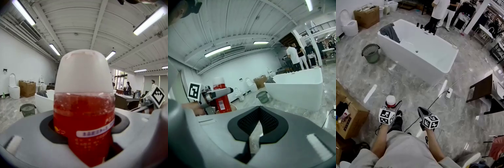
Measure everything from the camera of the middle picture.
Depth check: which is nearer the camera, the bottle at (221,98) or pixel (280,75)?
The bottle at (221,98)

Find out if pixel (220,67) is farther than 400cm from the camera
No

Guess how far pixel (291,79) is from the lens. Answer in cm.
Approx. 116cm

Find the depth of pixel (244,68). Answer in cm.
Approx. 341cm

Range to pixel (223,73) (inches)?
Approx. 118in

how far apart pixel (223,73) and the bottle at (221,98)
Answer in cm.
Approx. 335cm

